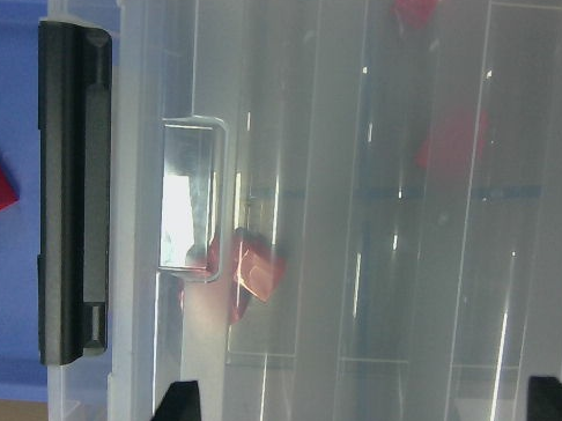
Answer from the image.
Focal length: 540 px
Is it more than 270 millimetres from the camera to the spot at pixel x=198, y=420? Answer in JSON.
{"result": false}

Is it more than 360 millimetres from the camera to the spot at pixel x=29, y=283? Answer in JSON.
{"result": true}

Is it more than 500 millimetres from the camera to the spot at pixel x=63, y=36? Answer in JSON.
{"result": false}

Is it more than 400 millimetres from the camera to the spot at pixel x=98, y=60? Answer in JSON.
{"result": false}

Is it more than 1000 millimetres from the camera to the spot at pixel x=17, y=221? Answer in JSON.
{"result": false}

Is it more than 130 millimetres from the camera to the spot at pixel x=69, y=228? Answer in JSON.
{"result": true}

